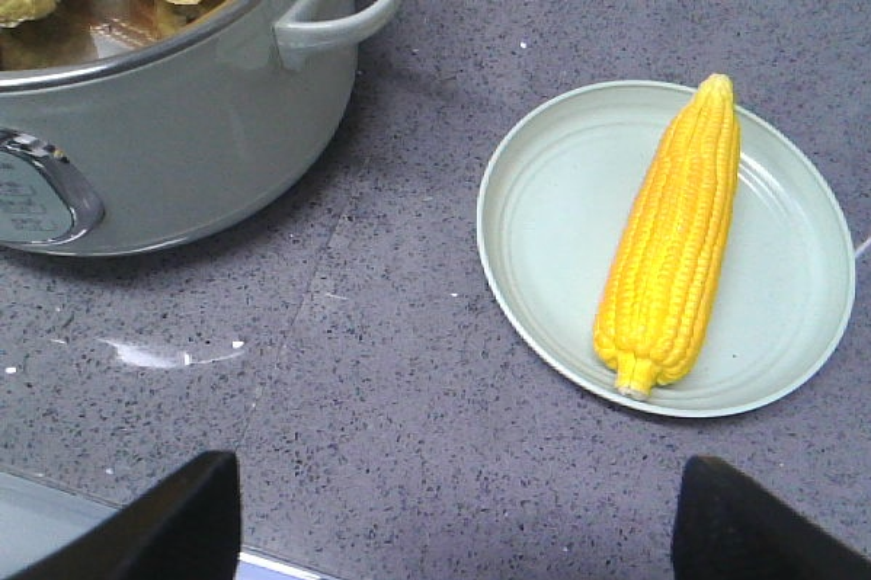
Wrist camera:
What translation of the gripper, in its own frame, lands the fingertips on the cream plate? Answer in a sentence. That's 5.8 cm to the right, 0.6 cm up and 30.2 cm forward.
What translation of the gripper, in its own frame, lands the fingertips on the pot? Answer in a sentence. That's 12.1 cm to the left, 3.5 cm up and 18.5 cm forward.
